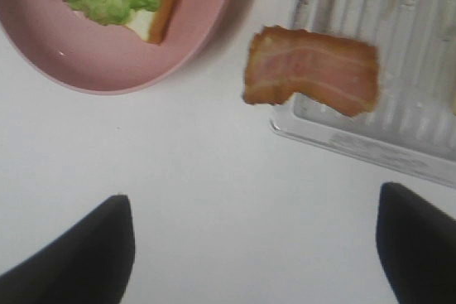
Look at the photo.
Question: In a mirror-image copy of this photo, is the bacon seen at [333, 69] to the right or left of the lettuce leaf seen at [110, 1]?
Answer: left

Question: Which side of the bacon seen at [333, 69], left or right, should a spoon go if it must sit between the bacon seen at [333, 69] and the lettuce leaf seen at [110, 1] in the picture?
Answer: left

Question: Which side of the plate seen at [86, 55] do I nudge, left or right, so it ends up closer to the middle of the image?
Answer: left

